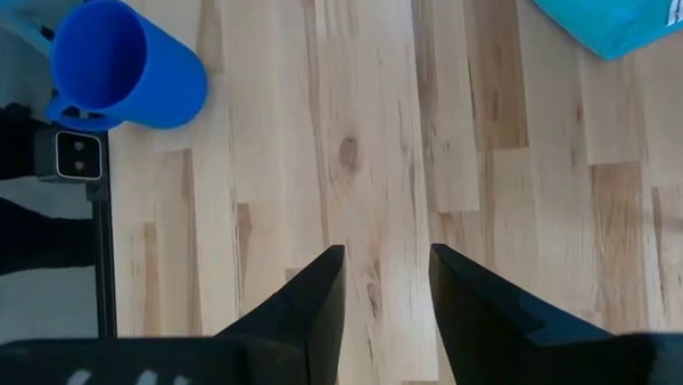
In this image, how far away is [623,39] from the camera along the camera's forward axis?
285mm

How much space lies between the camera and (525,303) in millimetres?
67

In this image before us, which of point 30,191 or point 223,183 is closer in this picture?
point 223,183

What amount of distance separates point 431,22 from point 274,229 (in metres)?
0.235

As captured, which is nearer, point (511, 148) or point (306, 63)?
point (511, 148)

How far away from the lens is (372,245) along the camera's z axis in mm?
328

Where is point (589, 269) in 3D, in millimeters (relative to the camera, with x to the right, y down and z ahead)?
(203, 63, 292)

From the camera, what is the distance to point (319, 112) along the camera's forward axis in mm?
343

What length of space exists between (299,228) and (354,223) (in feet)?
0.168

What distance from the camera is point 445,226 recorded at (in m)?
0.316

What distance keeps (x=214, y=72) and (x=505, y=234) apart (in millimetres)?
310

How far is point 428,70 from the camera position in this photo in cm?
32.4

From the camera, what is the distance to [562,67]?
0.301m

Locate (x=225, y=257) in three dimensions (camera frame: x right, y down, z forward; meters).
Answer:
(-0.110, 0.063, 0.356)

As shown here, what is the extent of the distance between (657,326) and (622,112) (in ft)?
0.571

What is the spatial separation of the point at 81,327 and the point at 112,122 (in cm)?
137.4

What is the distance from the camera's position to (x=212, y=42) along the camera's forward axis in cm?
36.8

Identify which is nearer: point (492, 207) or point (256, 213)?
point (492, 207)

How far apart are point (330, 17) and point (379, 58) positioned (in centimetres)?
6.2

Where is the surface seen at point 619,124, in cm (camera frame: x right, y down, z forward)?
(22.8, -5.5, 29.1)

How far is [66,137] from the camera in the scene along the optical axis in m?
0.345
